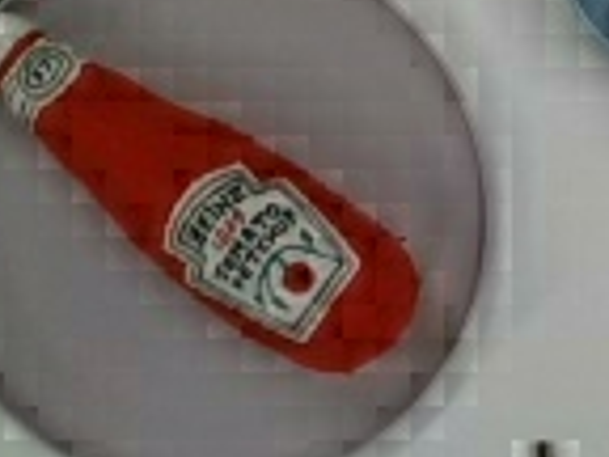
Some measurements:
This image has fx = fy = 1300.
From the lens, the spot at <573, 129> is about 58 cm away.
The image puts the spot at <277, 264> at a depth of 55 cm.
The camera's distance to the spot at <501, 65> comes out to 59 cm.
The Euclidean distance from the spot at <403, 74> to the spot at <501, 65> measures 4 cm.
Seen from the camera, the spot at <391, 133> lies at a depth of 59 cm.
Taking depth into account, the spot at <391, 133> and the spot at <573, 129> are 8 cm apart.
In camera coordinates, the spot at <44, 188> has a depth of 61 cm.
